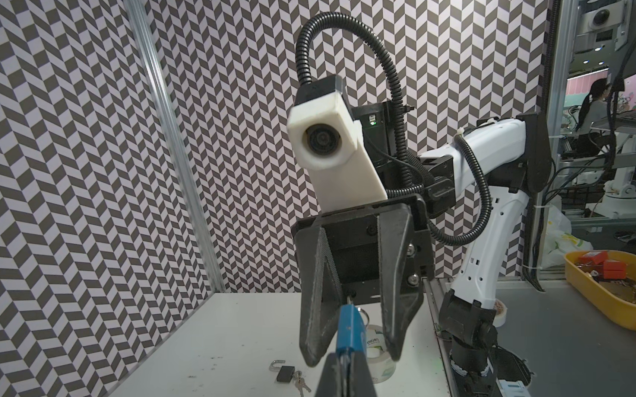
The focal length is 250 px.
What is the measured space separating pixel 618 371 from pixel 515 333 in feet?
0.52

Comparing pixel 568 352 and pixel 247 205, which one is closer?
pixel 568 352

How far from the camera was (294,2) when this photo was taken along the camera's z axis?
26.60 inches

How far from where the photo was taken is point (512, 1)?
0.57 meters

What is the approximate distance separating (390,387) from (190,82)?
88.5 cm

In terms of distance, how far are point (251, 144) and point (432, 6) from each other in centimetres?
56.9

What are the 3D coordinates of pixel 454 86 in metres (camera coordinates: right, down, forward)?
(0.347, -0.263, 0.631)

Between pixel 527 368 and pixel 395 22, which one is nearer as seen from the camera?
pixel 527 368

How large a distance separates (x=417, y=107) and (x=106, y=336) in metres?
0.91

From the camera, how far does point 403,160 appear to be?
24.8 cm

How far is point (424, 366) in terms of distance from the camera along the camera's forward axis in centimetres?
46.3

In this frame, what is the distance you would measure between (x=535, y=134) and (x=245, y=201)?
0.74 m

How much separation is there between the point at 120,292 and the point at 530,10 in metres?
1.14

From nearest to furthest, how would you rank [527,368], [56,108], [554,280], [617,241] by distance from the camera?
[527,368] < [56,108] < [554,280] < [617,241]

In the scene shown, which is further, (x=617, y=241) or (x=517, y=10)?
(x=617, y=241)

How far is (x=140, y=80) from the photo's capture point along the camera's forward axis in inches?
29.67

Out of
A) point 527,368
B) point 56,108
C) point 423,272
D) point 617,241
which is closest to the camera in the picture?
point 423,272

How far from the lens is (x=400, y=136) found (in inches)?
9.66

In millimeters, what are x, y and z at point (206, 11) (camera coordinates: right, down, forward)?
(-283, -451, 730)

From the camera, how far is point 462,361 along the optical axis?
411 millimetres

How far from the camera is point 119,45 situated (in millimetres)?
708

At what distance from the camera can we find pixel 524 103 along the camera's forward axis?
601 mm

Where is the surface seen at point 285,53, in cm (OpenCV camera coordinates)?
(-7.7, -35.4, 71.0)
